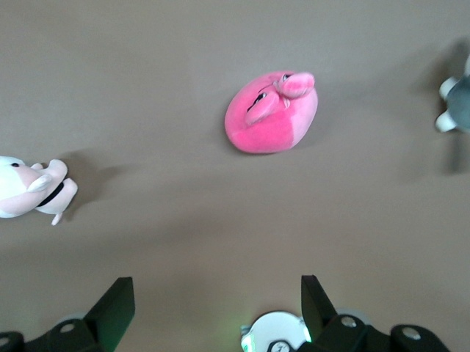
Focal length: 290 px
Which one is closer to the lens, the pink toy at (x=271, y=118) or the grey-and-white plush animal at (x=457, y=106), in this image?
The pink toy
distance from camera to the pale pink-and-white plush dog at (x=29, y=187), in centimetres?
52.0 centimetres
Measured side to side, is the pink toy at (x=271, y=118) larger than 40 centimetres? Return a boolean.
False
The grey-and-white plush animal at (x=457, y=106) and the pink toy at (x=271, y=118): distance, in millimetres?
402 millimetres
